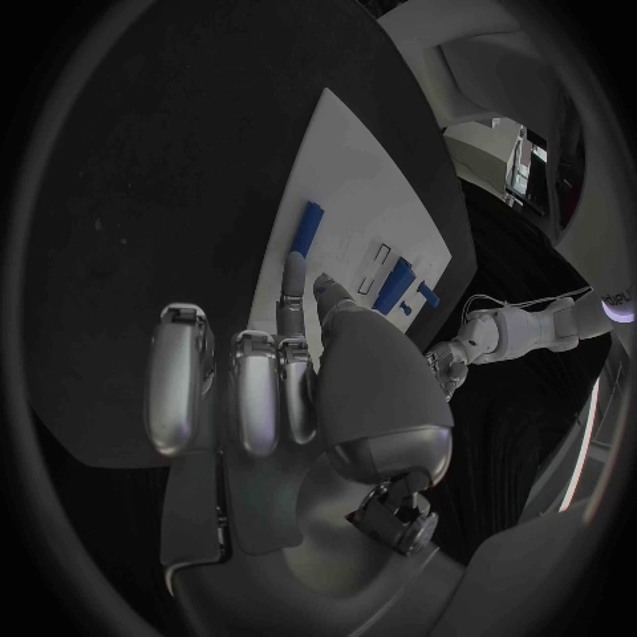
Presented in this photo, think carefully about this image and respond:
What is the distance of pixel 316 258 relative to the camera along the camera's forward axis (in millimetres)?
167

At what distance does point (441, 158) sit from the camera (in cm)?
16.8

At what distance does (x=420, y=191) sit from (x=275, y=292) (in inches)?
8.00

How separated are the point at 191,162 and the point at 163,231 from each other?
0.143ft

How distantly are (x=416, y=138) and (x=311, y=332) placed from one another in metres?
0.218

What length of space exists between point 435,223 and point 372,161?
0.172 m

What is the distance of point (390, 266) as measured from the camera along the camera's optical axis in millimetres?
207

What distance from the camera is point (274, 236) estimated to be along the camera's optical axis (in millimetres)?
136

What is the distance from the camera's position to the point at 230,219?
11.6 cm

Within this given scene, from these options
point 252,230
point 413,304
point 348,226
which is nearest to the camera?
point 252,230

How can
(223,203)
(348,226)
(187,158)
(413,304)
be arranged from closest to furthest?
1. (187,158)
2. (223,203)
3. (348,226)
4. (413,304)

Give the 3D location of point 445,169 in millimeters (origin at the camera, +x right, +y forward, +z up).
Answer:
(188, 180, 170)

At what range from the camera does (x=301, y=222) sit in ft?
0.429

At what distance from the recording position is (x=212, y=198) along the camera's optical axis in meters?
0.102

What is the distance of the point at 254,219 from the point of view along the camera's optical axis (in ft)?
0.408

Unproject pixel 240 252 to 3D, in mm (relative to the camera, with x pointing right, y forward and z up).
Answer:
(-59, 134, 42)

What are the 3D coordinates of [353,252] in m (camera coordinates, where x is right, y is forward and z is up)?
(0.043, 0.185, 0.056)

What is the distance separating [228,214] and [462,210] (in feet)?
1.307

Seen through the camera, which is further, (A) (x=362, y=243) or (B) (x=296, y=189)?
(A) (x=362, y=243)

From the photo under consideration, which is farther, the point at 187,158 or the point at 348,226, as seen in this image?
the point at 348,226

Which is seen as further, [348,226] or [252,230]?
[348,226]

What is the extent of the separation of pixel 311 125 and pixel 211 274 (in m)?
0.119

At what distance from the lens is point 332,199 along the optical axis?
14.1 centimetres
